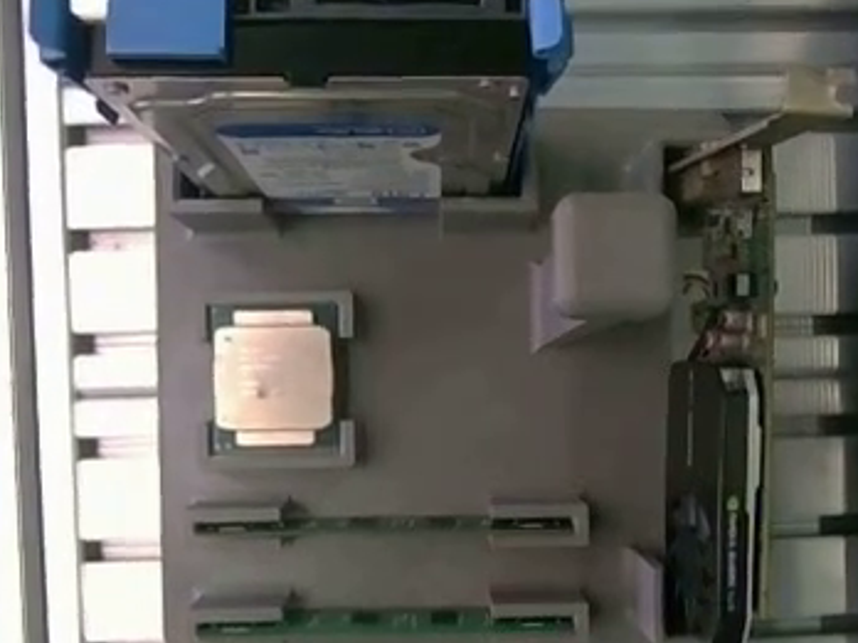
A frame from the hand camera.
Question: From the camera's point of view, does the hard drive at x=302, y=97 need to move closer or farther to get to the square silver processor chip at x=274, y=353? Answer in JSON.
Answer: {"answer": "farther"}

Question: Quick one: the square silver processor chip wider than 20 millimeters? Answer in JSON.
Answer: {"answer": true}

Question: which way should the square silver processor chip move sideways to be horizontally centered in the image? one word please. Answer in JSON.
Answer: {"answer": "right"}

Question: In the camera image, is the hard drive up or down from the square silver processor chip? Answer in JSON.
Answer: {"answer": "up"}

